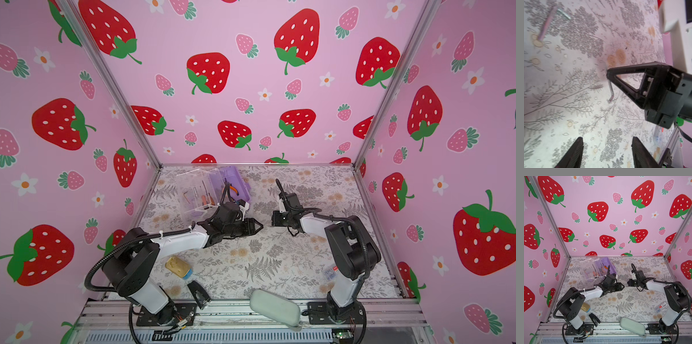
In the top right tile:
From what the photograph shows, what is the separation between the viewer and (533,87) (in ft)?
0.403

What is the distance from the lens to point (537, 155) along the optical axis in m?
0.117

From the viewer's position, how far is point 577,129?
0.506 feet

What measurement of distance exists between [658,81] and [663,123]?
0.050 meters

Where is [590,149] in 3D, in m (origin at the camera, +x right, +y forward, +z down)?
(-0.032, 0.166, 0.110)

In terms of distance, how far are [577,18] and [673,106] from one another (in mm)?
200

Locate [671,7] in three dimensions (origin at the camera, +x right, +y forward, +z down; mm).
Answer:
(71, 108, -79)

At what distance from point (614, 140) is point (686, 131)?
602 mm

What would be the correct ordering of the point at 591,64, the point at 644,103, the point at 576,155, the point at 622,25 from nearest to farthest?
1. the point at 576,155
2. the point at 644,103
3. the point at 591,64
4. the point at 622,25

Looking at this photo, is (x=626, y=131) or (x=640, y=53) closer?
(x=626, y=131)

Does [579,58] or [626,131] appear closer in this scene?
[579,58]

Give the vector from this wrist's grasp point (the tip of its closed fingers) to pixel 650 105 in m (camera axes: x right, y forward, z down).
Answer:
(0.056, 0.031, -0.028)

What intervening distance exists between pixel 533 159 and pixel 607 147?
125mm

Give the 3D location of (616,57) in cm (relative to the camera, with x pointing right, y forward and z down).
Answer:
(2.1, 24.0, -6.2)

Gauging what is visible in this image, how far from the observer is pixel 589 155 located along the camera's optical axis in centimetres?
16.5

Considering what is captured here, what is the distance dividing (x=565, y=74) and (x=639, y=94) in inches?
4.72

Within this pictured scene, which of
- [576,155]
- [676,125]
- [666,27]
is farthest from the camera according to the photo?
[676,125]

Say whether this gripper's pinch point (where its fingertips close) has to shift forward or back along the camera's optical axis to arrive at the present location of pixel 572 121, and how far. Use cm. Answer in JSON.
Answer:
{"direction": "forward", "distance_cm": 5.8}

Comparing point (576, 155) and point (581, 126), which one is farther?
point (581, 126)

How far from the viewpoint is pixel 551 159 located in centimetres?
12.6

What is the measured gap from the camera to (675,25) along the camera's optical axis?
0.371ft

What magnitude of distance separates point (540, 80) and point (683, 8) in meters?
0.189

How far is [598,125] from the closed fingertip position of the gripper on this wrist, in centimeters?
9.6

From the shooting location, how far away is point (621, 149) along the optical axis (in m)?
0.218

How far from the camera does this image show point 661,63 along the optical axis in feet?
0.459

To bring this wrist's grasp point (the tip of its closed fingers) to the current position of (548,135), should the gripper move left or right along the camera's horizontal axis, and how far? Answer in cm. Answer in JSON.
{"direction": "left", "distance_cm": 8.1}

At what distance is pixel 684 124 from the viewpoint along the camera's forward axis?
0.560 metres
